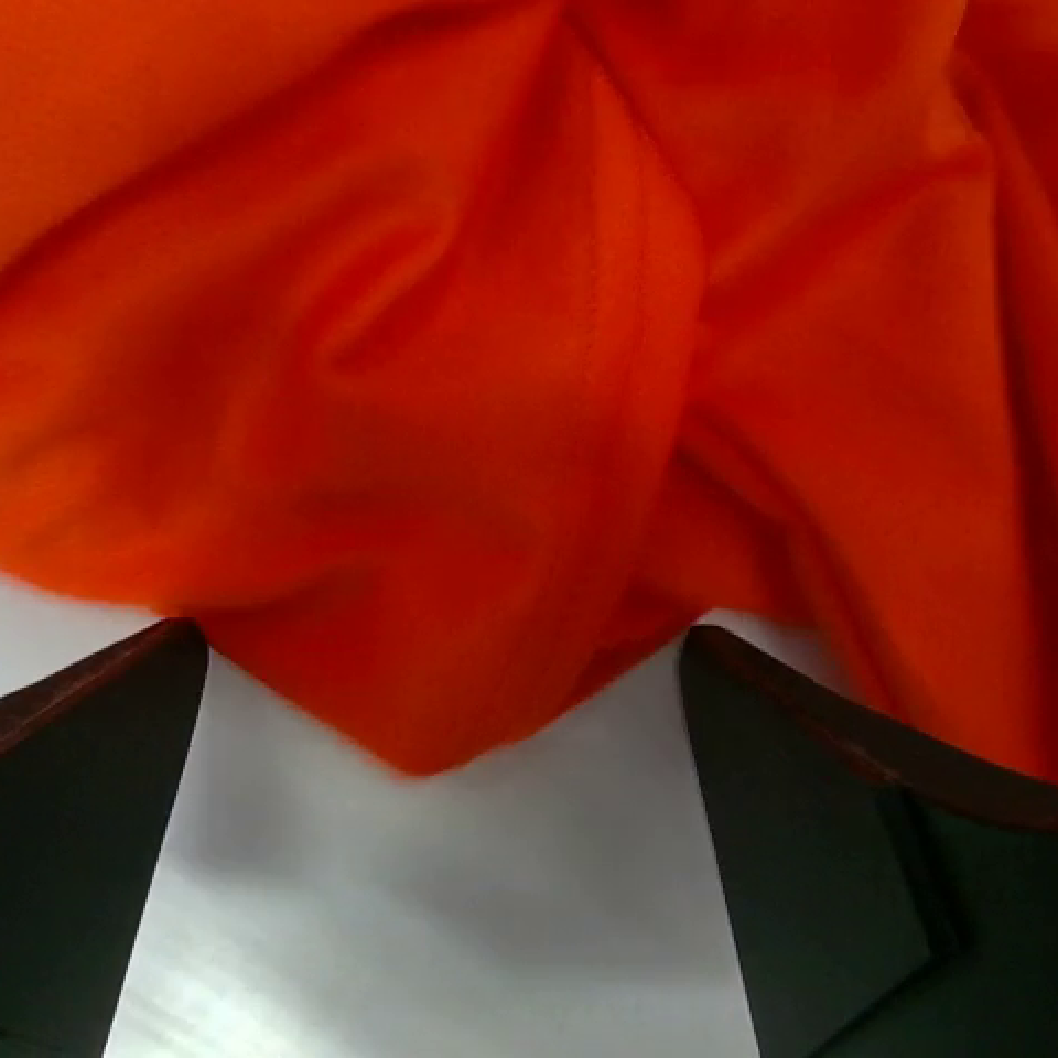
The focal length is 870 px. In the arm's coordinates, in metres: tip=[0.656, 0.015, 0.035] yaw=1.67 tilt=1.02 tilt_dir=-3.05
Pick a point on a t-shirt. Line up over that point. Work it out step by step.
T-shirt: pixel (501, 329)
Spot straight below the gripper: (437, 640)
Error right in the picture ≈ 0.010 m
Error up in the picture ≈ 0.045 m
Picture right, in the arm's axes = (cos(yaw), sin(yaw)) = (cos(1.67), sin(1.67)) = (-0.099, 0.995)
Picture up, in the arm's axes = (-sin(yaw), cos(yaw)) = (-0.995, -0.099)
Move = error right × picture right + error up × picture up = 0.010 × (-0.099, 0.995) + 0.045 × (-0.995, -0.099) = (-0.046, 0.005) m
Goal = tip + move = (0.656, 0.015) + (-0.046, 0.005) = (0.610, 0.020) m
Distance to move = √((-0.046)² + 0.005²) = 0.046 m
Lined up already (within 0.02 m)? 0.046 ≥ 0.02, so no
